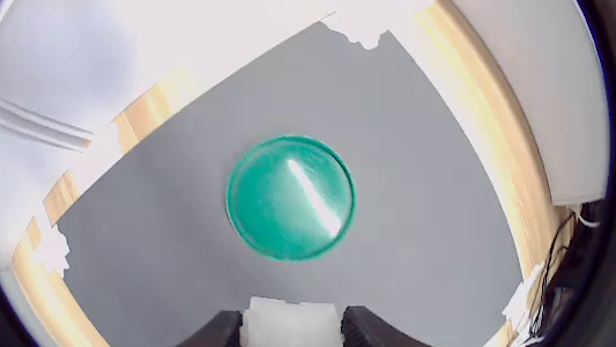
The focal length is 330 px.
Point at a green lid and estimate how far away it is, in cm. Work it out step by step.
Location: (291, 189)
Endpoints: (227, 197), (354, 197)
Span in pixels = 354 − 227 = 127 px
Physical span ≈ 8.6 cm
Distance from the camera = focal length × physical span / span in pixels = 330 × 8.6 / 127 = 22.3 cm
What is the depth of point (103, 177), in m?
0.220
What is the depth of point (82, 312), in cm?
19.1
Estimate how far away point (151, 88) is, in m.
0.235
